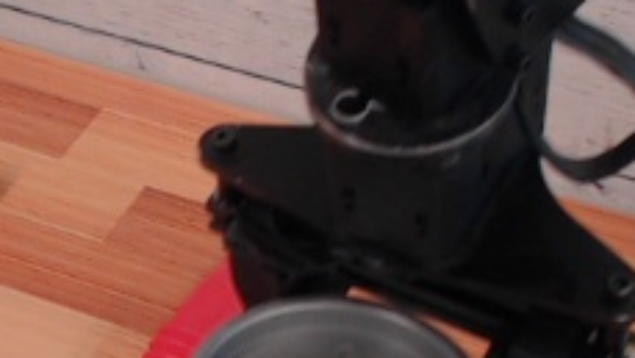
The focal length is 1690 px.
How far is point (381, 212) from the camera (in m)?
0.341
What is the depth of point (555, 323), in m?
0.348
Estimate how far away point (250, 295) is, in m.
0.392
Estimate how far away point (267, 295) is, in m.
0.388
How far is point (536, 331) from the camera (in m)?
0.351
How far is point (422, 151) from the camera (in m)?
0.309
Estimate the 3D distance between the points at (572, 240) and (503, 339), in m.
0.030
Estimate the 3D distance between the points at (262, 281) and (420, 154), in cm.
8.1
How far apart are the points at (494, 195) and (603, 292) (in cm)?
3.1
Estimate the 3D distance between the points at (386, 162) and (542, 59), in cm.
5.3
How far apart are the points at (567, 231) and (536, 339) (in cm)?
2.3
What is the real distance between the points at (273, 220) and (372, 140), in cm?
6.9
